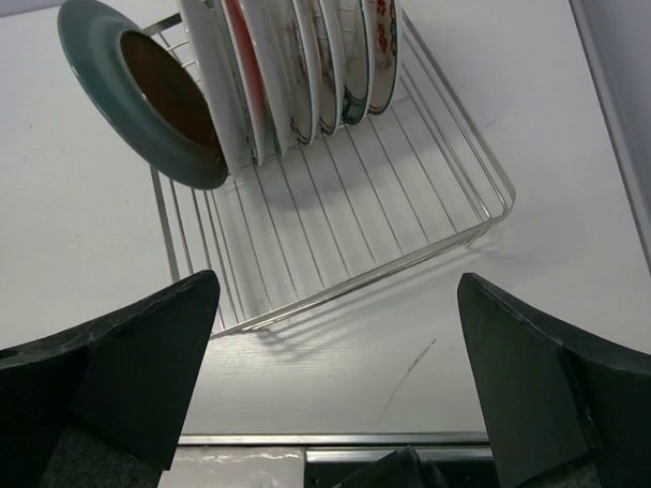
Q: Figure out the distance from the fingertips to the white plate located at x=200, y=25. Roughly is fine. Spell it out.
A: three hundred four millimetres
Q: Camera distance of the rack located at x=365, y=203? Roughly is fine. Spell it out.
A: four hundred eighty-five millimetres
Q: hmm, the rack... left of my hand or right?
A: right
